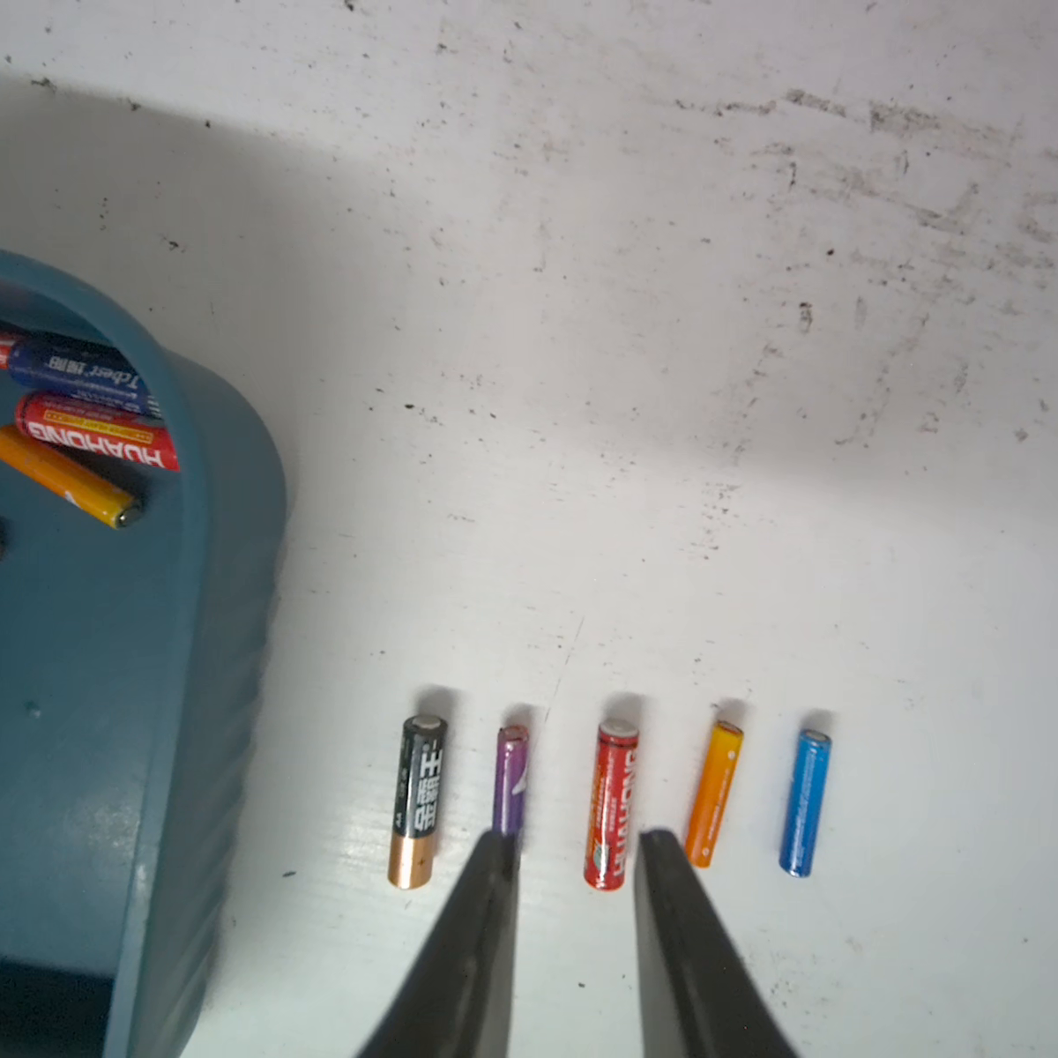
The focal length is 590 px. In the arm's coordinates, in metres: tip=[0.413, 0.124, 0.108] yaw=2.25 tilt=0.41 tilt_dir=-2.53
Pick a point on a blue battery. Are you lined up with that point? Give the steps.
Blue battery: at (816, 743)
Going straight down, the gripper lands at: (555, 677)
Error right in the picture ≈ 0.083 m
Error up in the picture ≈ -0.018 m
Picture right, in the arm's axes = (cos(yaw), sin(yaw)) = (cos(2.25), sin(2.25)) = (-0.628, 0.778)
Picture up, in the arm's axes = (-sin(yaw), cos(yaw)) = (-0.778, -0.628)
Move = error right × picture right + error up × picture up = 0.083 × (-0.628, 0.778) + (-0.018) × (-0.778, -0.628) = (-0.038, 0.076) m
Goal = tip + move = (0.413, 0.124) + (-0.038, 0.076) = (0.375, 0.200) m
Distance to move = √((-0.038)² + 0.076²) = 0.085 m
Lined up (within 0.02 m)? 0.085 ≥ 0.02, so no
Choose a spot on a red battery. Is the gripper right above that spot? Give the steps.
Red battery: at (616, 736)
Going straight down, the gripper lands at: (555, 677)
Error right in the picture ≈ 0.019 m
Error up in the picture ≈ -0.014 m
Picture right, in the arm's axes = (cos(yaw), sin(yaw)) = (cos(2.25), sin(2.25)) = (-0.628, 0.778)
Picture up, in the arm's axes = (-sin(yaw), cos(yaw)) = (-0.778, -0.628)
Move = error right × picture right + error up × picture up = 0.019 × (-0.628, 0.778) + (-0.014) × (-0.778, -0.628) = (-0.001, 0.024) m
Goal = tip + move = (0.413, 0.124) + (-0.001, 0.024) = (0.412, 0.148) m
Distance to move = √((-0.001)² + 0.024²) = 0.024 m
Lined up (within 0.02 m)? 0.024 ≥ 0.02, so no
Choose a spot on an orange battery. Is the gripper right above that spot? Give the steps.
Orange battery: at (46, 465)
Going straight down, the gripper lands at: (555, 677)
Error right in the picture ≈ -0.152 m
Error up in the picture ≈ 0.062 m
Picture right, in the arm's axes = (cos(yaw), sin(yaw)) = (cos(2.25), sin(2.25)) = (-0.628, 0.778)
Picture up, in the arm's axes = (-sin(yaw), cos(yaw)) = (-0.778, -0.628)
Move = error right × picture right + error up × picture up = -0.152 × (-0.628, 0.778) + 0.062 × (-0.778, -0.628) = (0.047, -0.157) m
Goal = tip + move = (0.413, 0.124) + (0.047, -0.157) = (0.460, -0.033) m
Distance to move = √(0.047² + (-0.157)²) = 0.164 m
Lined up (within 0.02 m)? 0.164 ≥ 0.02, so no
